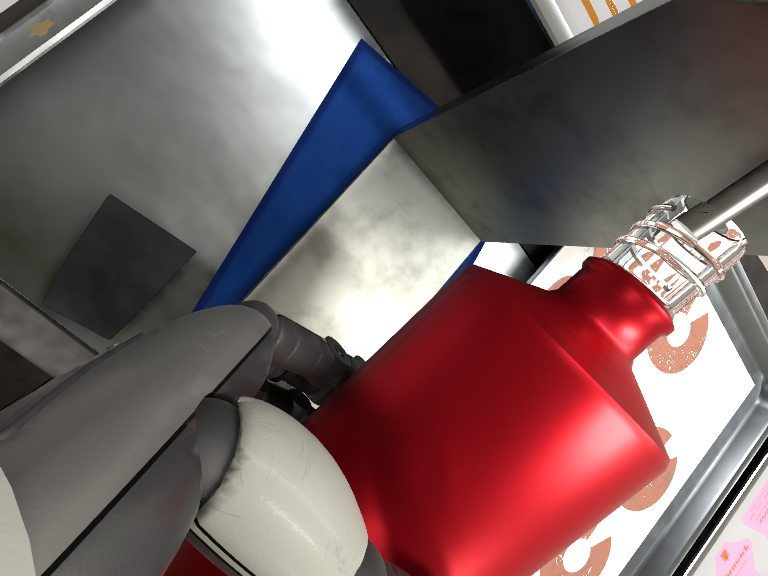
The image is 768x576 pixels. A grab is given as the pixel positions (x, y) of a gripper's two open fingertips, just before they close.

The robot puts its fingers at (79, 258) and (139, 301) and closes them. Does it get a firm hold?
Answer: No

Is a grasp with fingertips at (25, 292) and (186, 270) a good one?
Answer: No

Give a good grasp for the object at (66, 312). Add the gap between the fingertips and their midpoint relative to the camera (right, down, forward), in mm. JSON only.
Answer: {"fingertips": [[49, 240], [166, 313]], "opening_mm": 70, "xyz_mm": [-154, -5, 246]}

